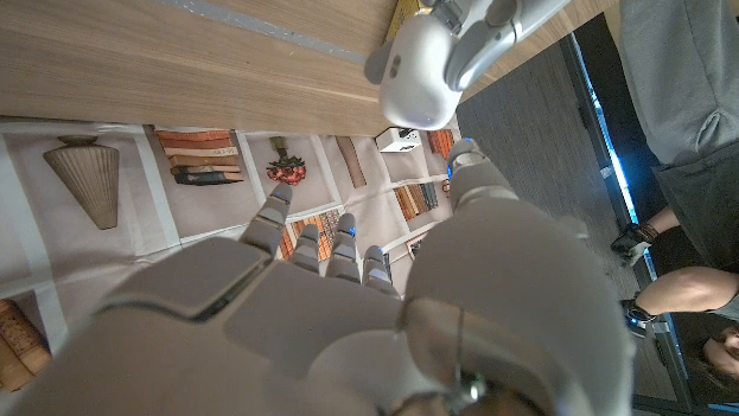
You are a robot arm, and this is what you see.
Range to the spot at <598, 204>? Answer in m. Number only.
1.42
Range to the spot at <144, 64>? Answer in m. Number only.
0.36
Range to the spot at <535, 192>? Answer in m. Number only.
1.62
Range to the spot at <532, 146>? Answer in m. Number only.
1.59
Range to the spot at <556, 32>? Answer in m. Number only.
0.57
Range to the spot at <618, 138>? Answer in m. Number only.
1.33
Along the viewing direction, how far away is the spot at <235, 127>? Answer in m. Number only.
0.56
I'm wondering how far the spot at <556, 32> is from the spot at <235, 127>. Answer in m. Number only.
0.71
